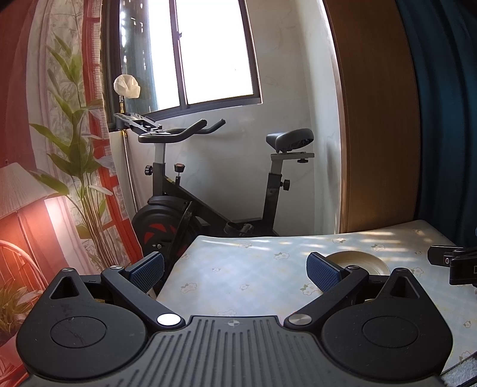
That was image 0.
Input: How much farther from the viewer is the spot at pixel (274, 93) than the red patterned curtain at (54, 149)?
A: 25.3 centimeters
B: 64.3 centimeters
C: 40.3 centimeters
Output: B
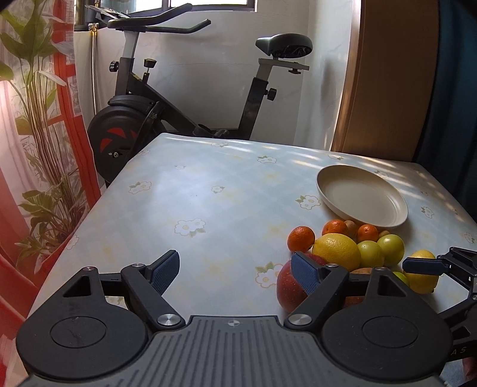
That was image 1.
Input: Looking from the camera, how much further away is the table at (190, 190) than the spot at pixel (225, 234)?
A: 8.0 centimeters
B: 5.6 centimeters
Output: A
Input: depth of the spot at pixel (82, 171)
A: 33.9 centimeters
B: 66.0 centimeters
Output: B
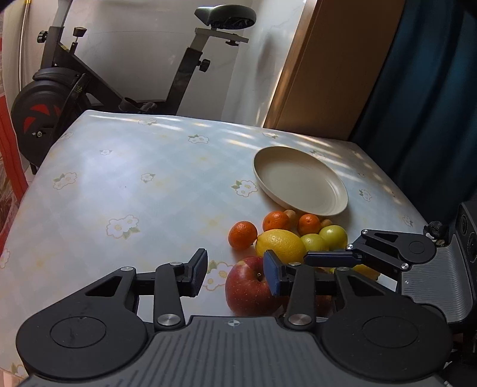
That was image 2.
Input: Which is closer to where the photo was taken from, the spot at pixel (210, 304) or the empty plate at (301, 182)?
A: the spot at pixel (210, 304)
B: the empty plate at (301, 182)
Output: A
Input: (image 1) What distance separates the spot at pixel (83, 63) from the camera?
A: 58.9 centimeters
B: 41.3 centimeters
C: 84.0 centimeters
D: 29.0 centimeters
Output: C
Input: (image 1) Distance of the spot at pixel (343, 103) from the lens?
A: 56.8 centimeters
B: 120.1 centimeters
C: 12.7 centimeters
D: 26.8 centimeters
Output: A
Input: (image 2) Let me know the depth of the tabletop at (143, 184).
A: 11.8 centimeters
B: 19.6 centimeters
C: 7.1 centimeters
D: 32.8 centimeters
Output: D
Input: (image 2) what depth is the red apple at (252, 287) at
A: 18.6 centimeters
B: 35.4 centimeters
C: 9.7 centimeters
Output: A
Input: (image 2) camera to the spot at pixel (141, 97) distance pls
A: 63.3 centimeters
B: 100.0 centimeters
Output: B
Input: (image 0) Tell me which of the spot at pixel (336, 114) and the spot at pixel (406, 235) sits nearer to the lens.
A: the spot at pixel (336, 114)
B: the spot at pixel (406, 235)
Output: B
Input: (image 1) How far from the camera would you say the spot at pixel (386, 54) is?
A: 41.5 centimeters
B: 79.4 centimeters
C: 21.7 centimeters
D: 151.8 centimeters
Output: A
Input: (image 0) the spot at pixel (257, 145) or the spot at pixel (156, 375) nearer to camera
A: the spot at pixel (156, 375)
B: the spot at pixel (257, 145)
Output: A
